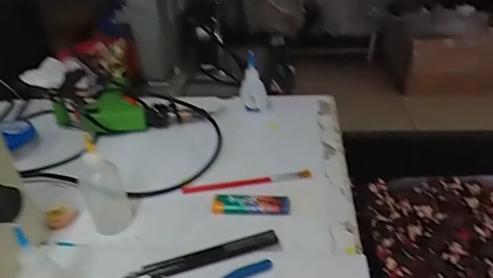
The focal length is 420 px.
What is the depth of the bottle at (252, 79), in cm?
57.3
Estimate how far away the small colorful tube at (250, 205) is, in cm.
43.3
